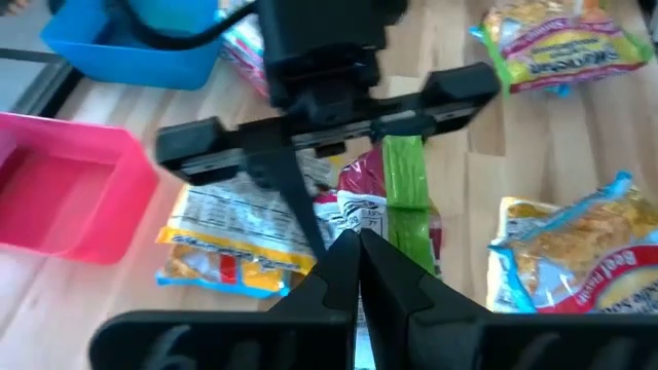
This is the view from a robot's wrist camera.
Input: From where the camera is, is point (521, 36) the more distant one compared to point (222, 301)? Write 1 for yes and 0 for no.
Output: 1
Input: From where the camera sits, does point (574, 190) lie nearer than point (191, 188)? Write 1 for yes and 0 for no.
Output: 0
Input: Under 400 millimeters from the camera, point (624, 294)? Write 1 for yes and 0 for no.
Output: 1
